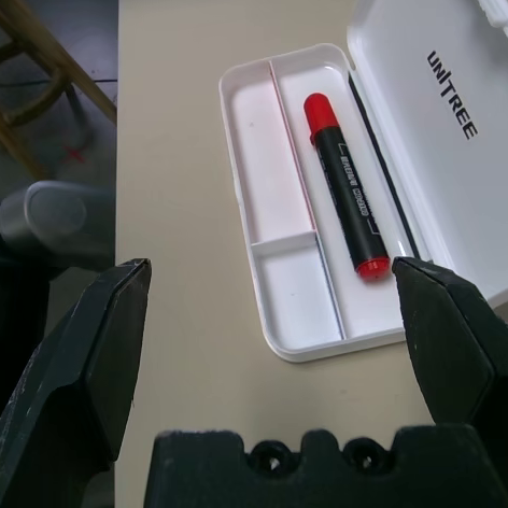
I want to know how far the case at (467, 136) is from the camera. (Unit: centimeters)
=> 18.7 centimeters
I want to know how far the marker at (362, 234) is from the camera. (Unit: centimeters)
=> 21.9 centimeters
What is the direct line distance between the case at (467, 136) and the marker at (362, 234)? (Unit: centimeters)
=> 6.5 centimeters
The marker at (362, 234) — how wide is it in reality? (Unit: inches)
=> 0.7 inches
